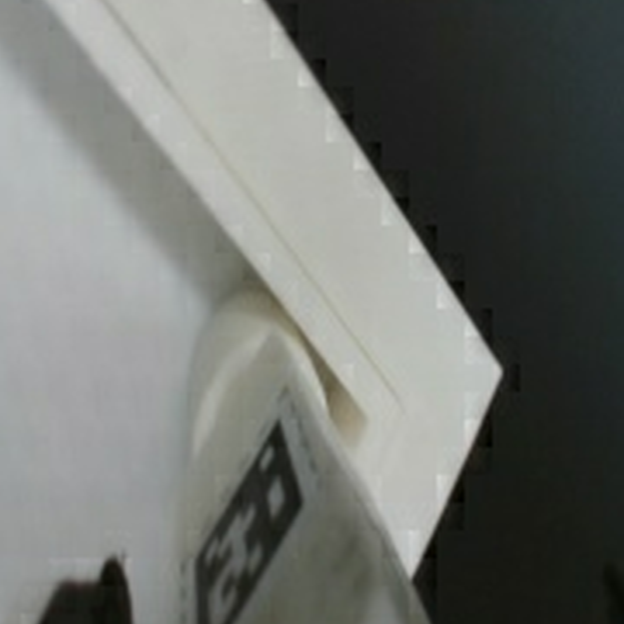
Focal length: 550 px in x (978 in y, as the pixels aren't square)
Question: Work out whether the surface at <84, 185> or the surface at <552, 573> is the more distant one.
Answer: The surface at <552, 573>

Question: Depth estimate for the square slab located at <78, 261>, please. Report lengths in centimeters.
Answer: 14.4 cm

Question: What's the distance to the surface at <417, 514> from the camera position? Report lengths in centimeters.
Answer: 14.4 cm

